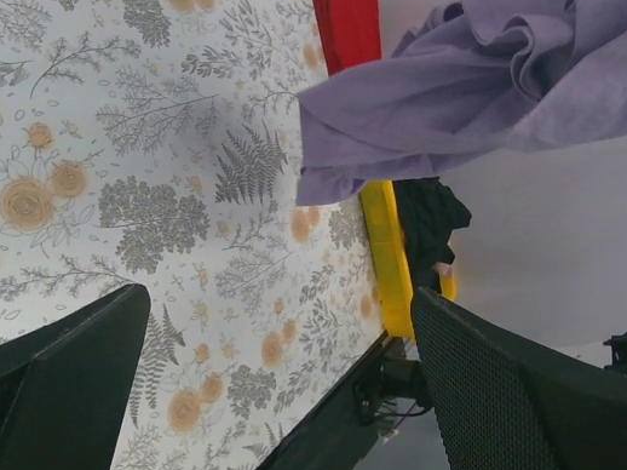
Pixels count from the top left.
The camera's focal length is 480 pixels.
Can you tell me which is farther away, the spot at column 138, row 419 or the spot at column 527, row 188?
Answer:
When the spot at column 138, row 419 and the spot at column 527, row 188 are compared by camera distance, the farther is the spot at column 527, row 188.
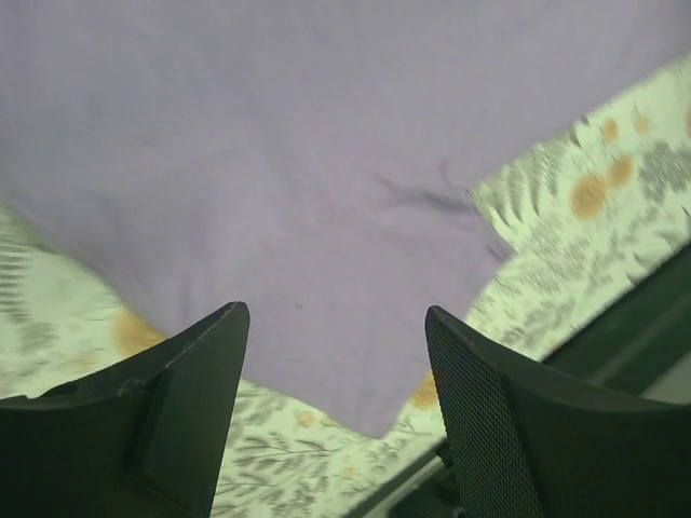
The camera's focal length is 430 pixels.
Can you tell me which is farther away, the spot at column 627, row 191 or the spot at column 316, row 195?
Answer:
When the spot at column 627, row 191 and the spot at column 316, row 195 are compared by camera distance, the farther is the spot at column 627, row 191.
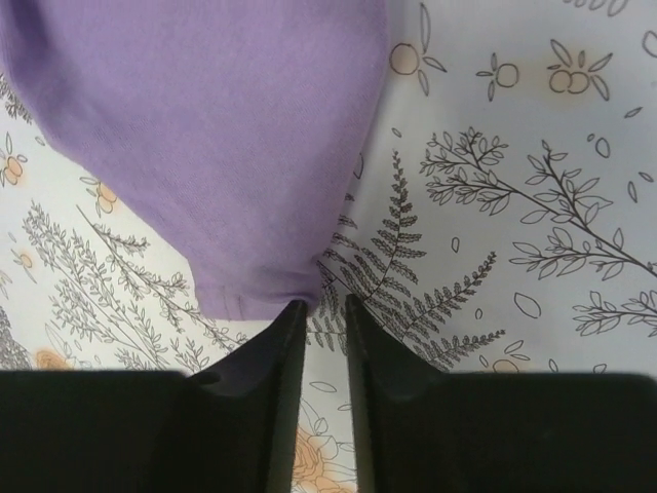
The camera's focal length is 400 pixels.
Can you tell me which is farther away, the spot at column 309, row 315 or the spot at column 148, row 179?
Answer:
When the spot at column 309, row 315 and the spot at column 148, row 179 are compared by camera distance, the farther is the spot at column 309, row 315.
